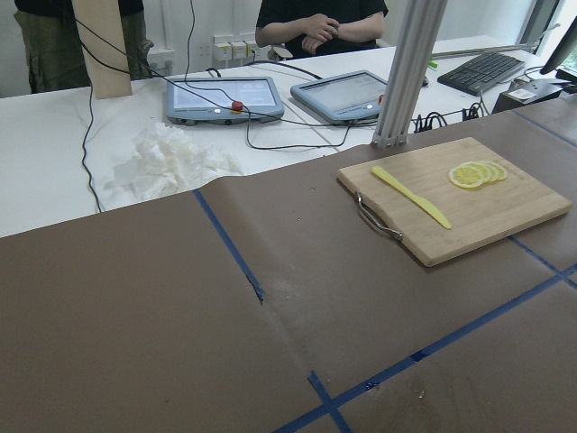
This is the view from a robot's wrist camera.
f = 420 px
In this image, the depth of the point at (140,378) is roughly 17in.
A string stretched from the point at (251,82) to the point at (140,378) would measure 35in.
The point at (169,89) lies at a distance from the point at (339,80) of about 18in.
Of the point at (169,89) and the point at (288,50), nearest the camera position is the point at (169,89).
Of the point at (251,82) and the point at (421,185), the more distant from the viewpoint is the point at (251,82).
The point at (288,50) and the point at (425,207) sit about 49in from each other.
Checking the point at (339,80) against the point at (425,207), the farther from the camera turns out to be the point at (339,80).
